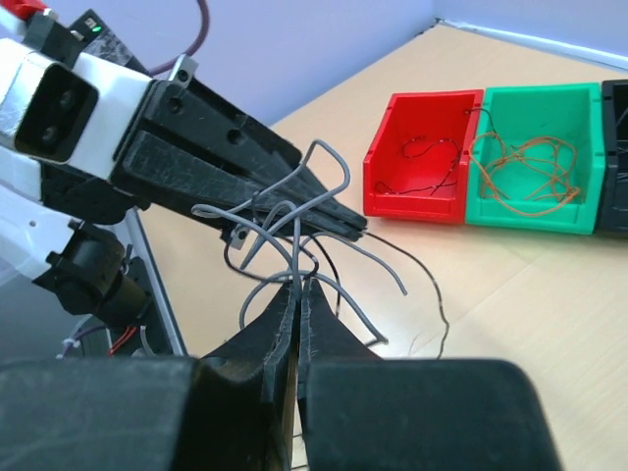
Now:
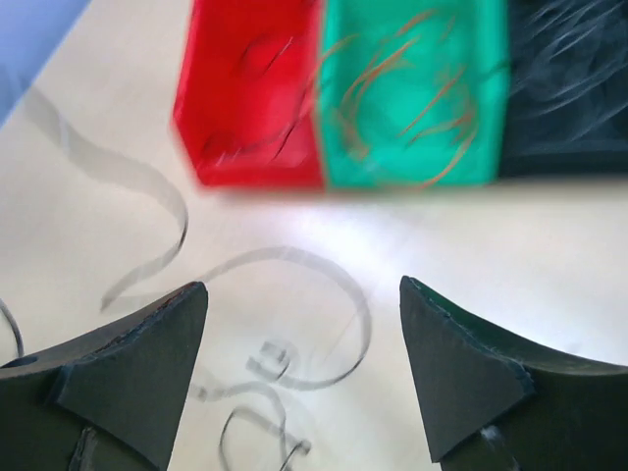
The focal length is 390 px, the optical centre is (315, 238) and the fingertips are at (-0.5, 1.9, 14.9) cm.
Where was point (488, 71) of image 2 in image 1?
[594, 153]
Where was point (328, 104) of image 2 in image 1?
[475, 164]
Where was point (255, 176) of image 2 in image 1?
[410, 207]
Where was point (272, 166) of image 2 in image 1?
[426, 200]
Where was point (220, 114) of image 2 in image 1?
[389, 171]
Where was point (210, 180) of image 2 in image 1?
[378, 202]
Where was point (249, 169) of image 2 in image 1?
[408, 200]
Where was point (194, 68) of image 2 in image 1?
[382, 137]
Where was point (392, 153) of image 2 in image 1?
[515, 202]
